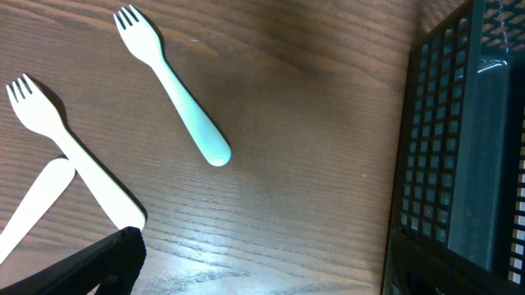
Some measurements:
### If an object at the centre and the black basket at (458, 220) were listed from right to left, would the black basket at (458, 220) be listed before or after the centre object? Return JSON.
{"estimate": "before"}

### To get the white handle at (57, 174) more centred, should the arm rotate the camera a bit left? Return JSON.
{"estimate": "yes"}

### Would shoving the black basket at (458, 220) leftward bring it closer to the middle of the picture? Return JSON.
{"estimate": "yes"}

